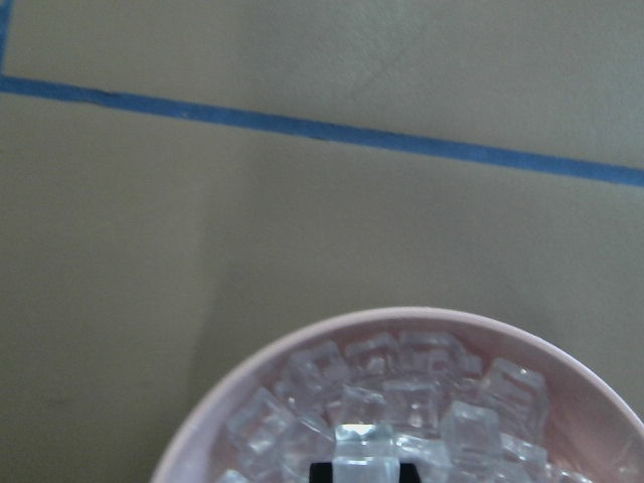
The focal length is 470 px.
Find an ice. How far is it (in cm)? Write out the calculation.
Location: (513, 389)
Opposite edges: (480, 386), (546, 412)
Size in the image = √((546 − 480)² + (412 − 386)²) = 71 px
True size ≈ 3.0 cm
Depth = focal length × true size ÷ size in the image = 470 × 3.0 ÷ 71 = 19.9 cm
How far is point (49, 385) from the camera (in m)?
0.260
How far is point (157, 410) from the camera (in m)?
0.260
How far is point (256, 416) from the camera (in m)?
0.210
